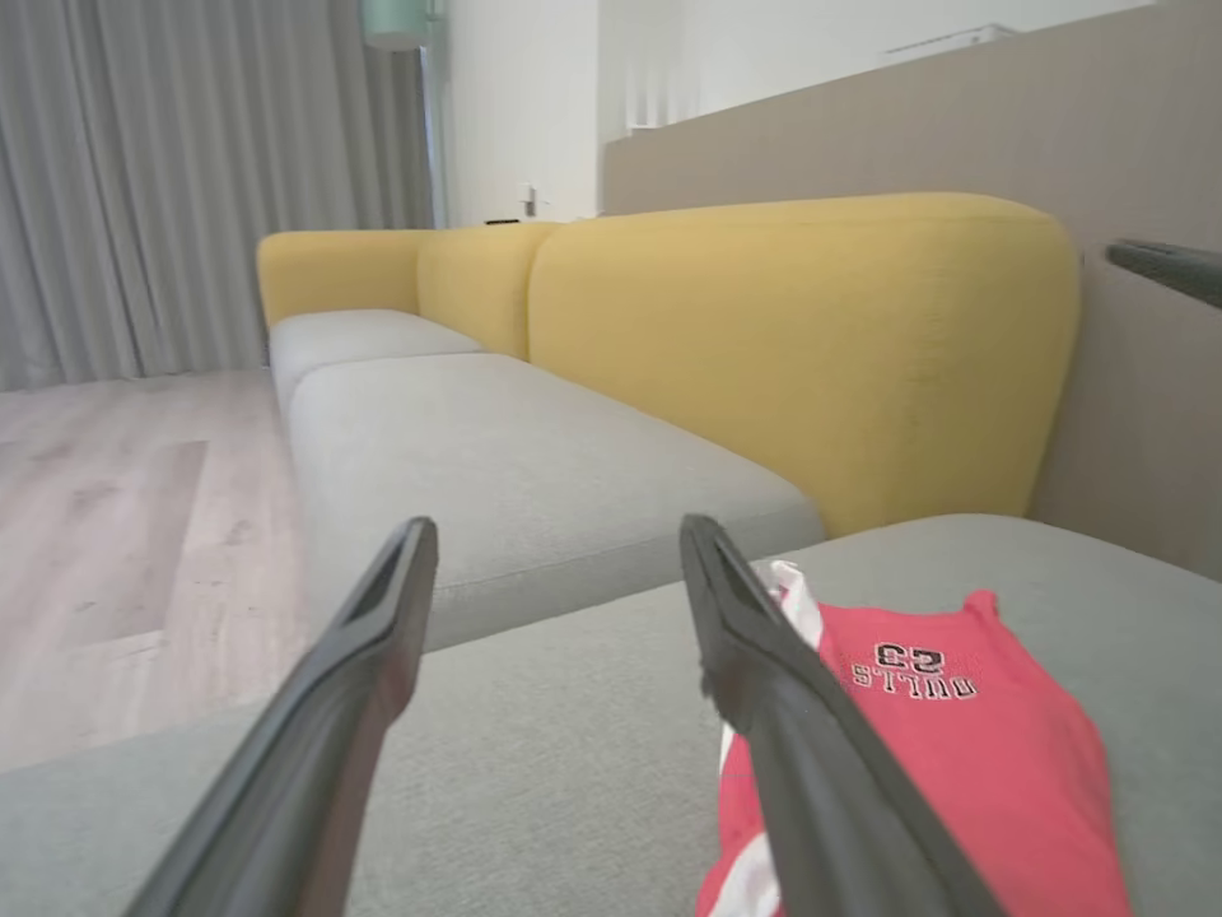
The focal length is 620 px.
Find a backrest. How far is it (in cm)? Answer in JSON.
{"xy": [840, 333], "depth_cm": 74.4}
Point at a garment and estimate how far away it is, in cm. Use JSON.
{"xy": [988, 734], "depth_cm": 28.0}
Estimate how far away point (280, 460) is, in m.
1.86
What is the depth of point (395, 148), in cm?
322.6
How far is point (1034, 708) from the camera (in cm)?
30.3
